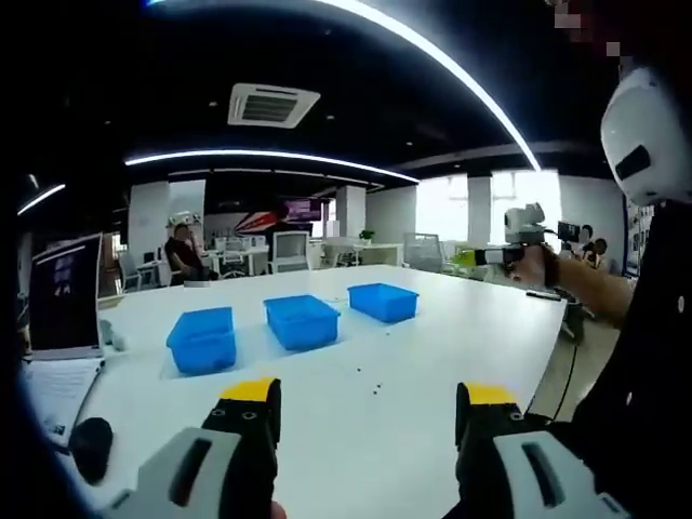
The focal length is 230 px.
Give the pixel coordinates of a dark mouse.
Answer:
(89, 446)

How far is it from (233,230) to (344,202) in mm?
2682

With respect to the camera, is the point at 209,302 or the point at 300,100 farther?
the point at 300,100

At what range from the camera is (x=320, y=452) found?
0.560 ft

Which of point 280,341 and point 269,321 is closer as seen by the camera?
point 280,341

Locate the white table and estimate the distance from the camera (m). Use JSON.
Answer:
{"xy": [357, 431], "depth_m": 0.202}

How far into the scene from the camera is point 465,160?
11.812 feet

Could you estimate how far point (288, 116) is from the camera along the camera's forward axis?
2069 mm

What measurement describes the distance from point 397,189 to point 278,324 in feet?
17.34

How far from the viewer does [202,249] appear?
313.8 centimetres

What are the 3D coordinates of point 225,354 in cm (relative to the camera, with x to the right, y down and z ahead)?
(-21.6, 11.6, 29.8)

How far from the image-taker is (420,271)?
4.059 feet

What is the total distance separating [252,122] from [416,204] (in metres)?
3.98

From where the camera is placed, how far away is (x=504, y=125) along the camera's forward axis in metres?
2.01

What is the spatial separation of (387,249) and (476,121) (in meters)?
3.05

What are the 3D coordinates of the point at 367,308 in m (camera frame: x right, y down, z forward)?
(0.011, 0.071, 0.568)

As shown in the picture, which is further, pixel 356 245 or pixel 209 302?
pixel 356 245

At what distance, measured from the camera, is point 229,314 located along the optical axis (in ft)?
1.37

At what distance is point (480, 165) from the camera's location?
381.9cm
